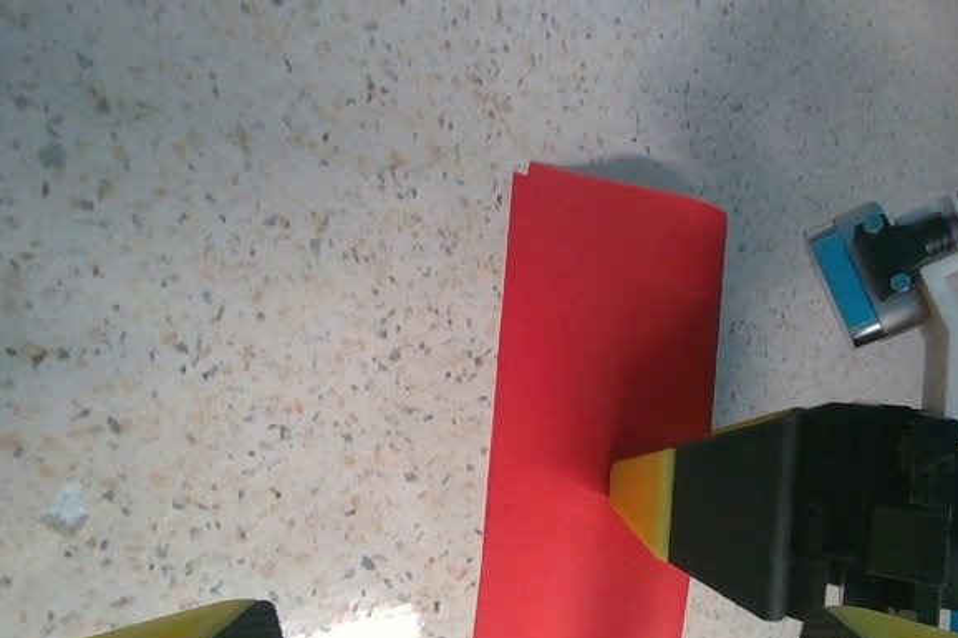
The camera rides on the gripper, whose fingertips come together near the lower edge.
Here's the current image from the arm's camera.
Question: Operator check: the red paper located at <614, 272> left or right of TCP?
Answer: Right.

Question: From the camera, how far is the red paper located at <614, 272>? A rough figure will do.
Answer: 23 centimeters.

